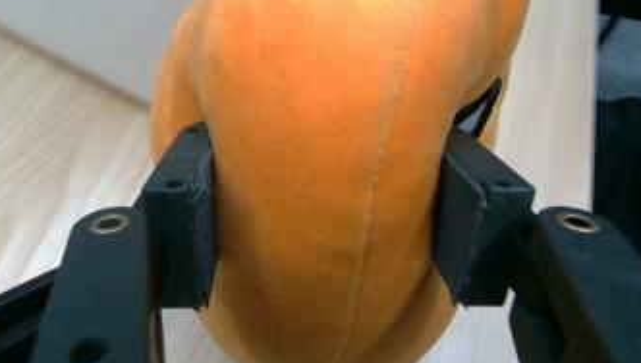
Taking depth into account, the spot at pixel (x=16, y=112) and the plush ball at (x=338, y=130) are 9 inches apart.
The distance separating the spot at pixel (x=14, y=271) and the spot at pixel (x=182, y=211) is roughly 6 inches.
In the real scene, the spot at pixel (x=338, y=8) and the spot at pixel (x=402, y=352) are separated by 3 inches, point to point.
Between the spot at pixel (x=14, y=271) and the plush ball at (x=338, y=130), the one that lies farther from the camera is the spot at pixel (x=14, y=271).
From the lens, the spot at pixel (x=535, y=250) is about 3 inches away.
